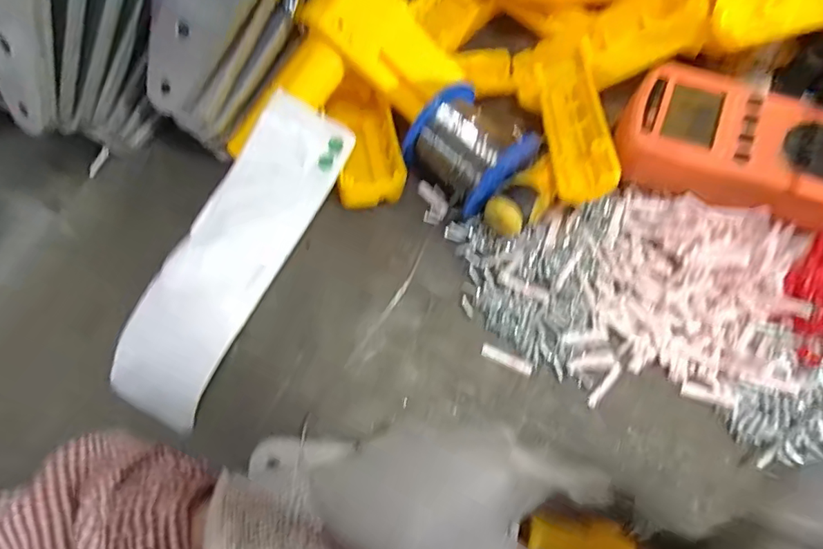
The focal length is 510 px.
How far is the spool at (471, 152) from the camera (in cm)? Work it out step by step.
Endpoints: (427, 103), (507, 182)
Physical size ≈ 7.3 cm
Apparent size = √((507 − 427)² + (182 − 103)²) = 112 px
Distance = focal length × physical size / apparent size = 510 × 7.3 / 112 = 33.2 cm
